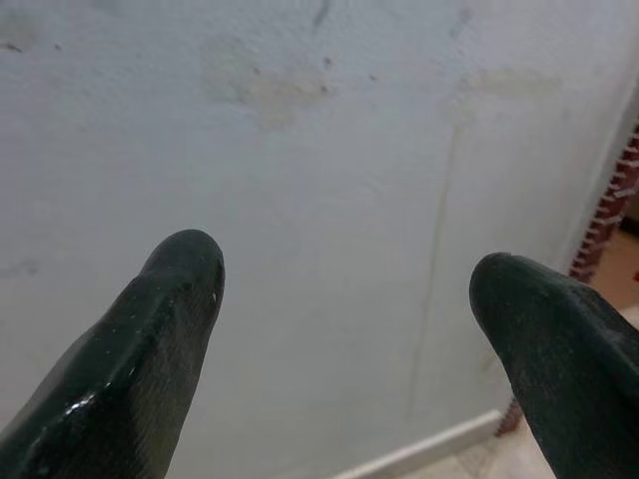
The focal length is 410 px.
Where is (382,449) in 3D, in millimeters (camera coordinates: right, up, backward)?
(115, -422, -821)

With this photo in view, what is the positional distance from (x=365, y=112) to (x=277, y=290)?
23.2 centimetres

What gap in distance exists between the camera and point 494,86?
46.8 centimetres

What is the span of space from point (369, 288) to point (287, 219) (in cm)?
17.7

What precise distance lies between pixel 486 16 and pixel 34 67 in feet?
1.366

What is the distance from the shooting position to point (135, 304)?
0.068 metres

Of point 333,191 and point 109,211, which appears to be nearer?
point 109,211

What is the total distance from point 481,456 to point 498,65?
83.7 cm

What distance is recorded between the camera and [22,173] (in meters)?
0.330

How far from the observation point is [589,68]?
1.666 feet

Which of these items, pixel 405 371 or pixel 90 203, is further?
pixel 405 371

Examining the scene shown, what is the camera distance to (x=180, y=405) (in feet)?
0.244

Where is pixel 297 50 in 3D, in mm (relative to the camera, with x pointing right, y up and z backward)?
(-26, 173, -363)

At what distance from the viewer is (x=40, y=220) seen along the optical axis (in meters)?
0.353

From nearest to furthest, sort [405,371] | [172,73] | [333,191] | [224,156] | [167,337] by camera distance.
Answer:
[167,337]
[172,73]
[224,156]
[333,191]
[405,371]

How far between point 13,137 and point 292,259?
28.4cm

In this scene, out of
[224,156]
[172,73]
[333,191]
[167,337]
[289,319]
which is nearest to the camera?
[167,337]

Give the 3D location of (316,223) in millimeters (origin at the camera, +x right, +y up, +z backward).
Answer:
(-11, 21, -468)

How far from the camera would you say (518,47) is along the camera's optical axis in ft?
1.488

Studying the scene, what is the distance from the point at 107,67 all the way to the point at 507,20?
397 mm

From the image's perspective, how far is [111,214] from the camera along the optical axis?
0.374m

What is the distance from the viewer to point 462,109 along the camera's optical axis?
0.467 m

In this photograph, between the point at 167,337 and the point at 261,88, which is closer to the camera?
the point at 167,337
